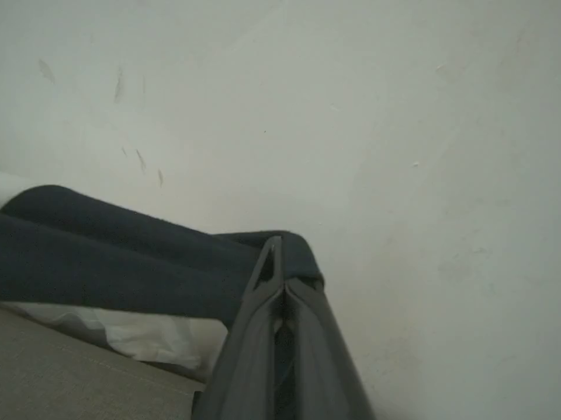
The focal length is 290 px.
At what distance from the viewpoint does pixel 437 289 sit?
0.240 meters

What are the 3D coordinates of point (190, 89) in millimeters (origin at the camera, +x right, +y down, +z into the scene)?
(-57, -76, 182)

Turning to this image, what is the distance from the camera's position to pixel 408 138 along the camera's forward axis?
17.4cm

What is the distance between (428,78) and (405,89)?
12mm

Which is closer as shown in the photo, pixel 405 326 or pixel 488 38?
pixel 488 38

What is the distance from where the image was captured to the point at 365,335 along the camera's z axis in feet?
0.961

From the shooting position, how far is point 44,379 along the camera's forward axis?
293 millimetres

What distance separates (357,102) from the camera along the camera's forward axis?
16.8 cm

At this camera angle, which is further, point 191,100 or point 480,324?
point 480,324

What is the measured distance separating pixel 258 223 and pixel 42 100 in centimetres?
18.2

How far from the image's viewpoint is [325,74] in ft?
0.533

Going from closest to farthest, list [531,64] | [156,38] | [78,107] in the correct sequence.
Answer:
[531,64]
[156,38]
[78,107]

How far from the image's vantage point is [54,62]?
0.617ft

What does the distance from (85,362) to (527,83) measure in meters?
0.474

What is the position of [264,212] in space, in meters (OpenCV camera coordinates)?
(-0.013, 0.002, 0.227)

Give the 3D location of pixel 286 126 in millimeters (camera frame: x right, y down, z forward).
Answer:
(4, -53, 184)

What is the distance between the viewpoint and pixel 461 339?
271 millimetres

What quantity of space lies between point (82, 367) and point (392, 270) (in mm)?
356

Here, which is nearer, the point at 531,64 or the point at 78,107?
the point at 531,64

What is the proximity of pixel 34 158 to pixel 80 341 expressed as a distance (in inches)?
9.52

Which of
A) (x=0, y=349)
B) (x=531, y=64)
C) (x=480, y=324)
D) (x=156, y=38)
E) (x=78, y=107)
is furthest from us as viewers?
(x=0, y=349)

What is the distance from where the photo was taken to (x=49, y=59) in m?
0.187

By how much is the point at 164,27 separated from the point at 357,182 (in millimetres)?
151
